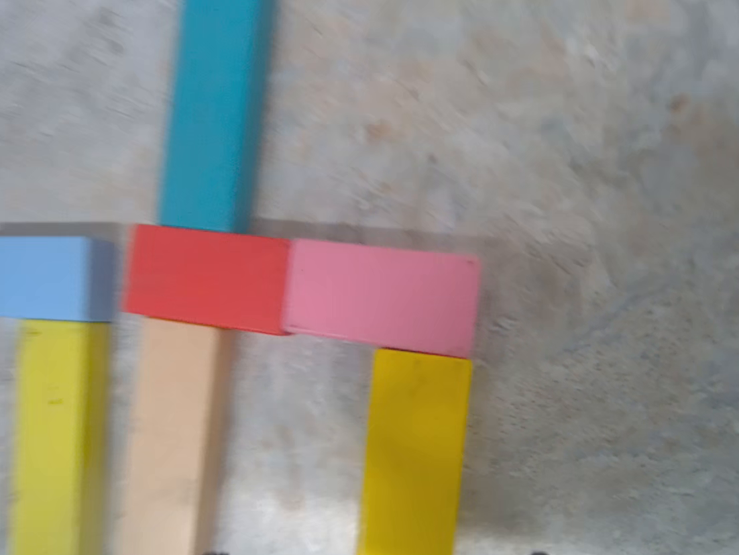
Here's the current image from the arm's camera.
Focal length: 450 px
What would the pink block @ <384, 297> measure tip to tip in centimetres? 6.0 cm
